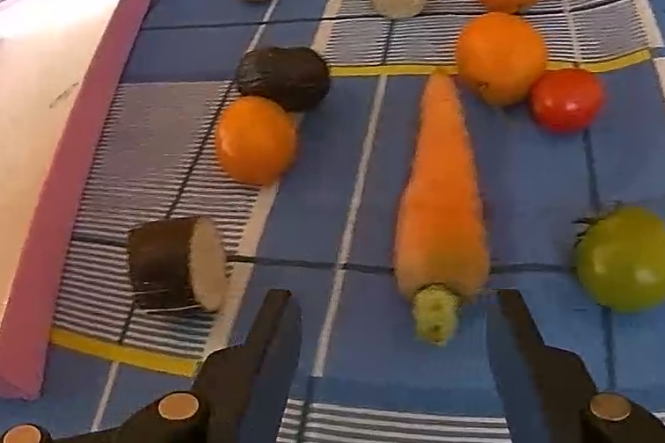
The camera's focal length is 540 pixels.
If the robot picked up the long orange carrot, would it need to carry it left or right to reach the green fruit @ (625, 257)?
Right
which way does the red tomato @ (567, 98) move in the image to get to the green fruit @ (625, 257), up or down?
Down
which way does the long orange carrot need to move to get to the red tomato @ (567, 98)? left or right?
Right
